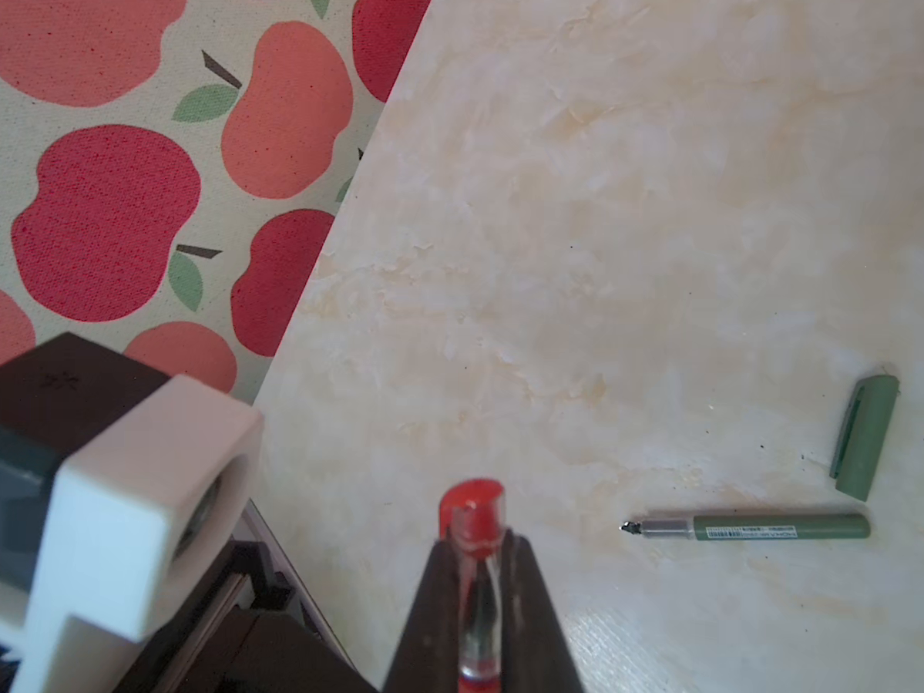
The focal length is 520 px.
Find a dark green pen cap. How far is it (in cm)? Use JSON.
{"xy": [868, 416], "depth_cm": 25.2}
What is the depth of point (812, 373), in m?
0.280
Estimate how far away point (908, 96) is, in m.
0.287
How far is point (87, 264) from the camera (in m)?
0.497
